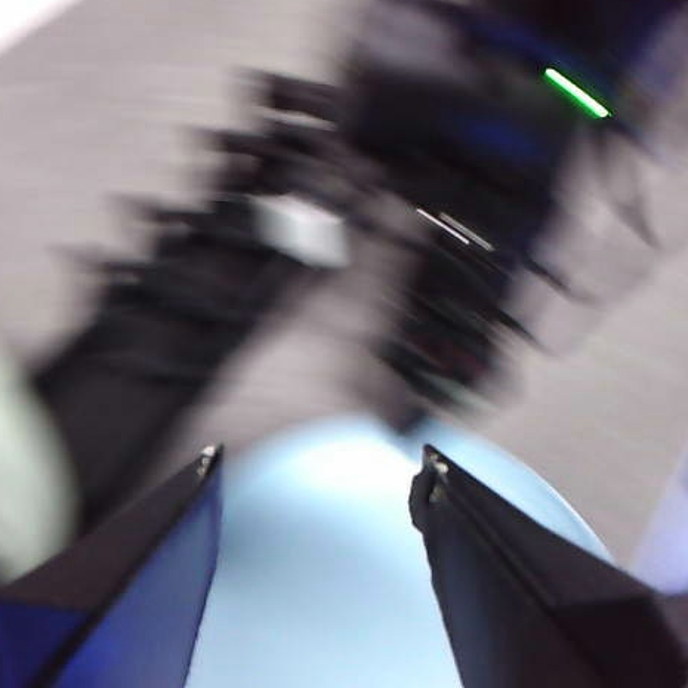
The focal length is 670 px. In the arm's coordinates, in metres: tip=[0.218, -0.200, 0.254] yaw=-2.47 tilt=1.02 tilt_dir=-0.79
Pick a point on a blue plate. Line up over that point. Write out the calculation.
Blue plate: at (354, 570)
Where the gripper would land: below the image
Offset right in the image: about -0.028 m
Offset up in the image: about 0.062 m
Image right, in the arm's axes = (cos(yaw), sin(yaw)) = (cos(-2.47), sin(-2.47)) = (-0.783, -0.622)
Image up, in the arm's axes = (-sin(yaw), cos(yaw)) = (0.622, -0.783)
Move = offset right * image right + offset up * image up = -0.028 * (-0.783, -0.622) + 0.062 * (0.622, -0.783) = (0.060, -0.031) m
Target = tip + move = (0.218, -0.200) + (0.060, -0.031) = (0.278, -0.231) m
Length of the move = sqrt(0.060^2 + (-0.031)^2) = 0.068 m
Lined up to begin with (within 0.02 m)? 0.068 >= 0.02, so no
